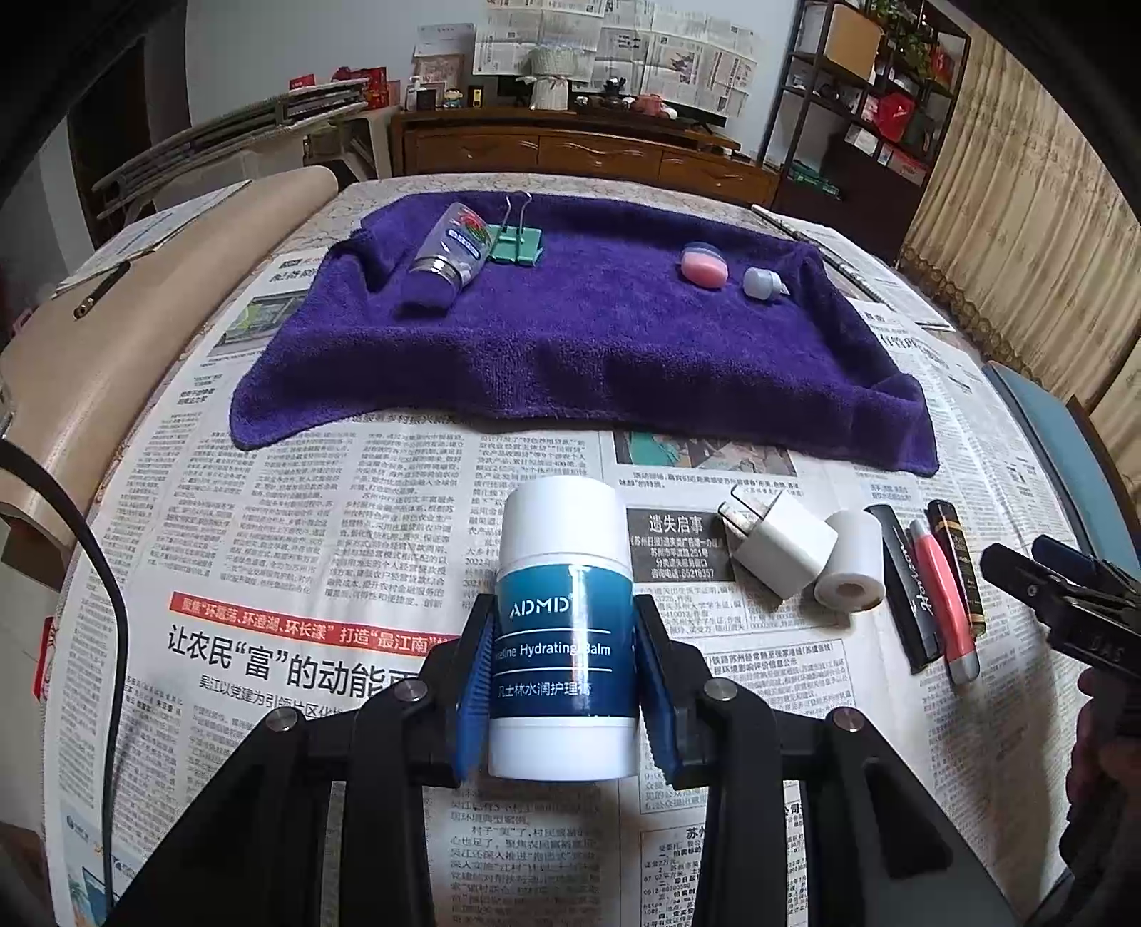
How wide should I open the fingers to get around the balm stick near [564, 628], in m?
Roughly 0.032 m.

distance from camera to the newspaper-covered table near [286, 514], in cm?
Roughly 14.9 cm.

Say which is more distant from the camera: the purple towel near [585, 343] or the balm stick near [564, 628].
The purple towel.

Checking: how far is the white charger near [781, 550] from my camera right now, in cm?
Roughly 13.5 cm.

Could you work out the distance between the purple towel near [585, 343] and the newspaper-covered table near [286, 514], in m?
Roughly 0.137 m.

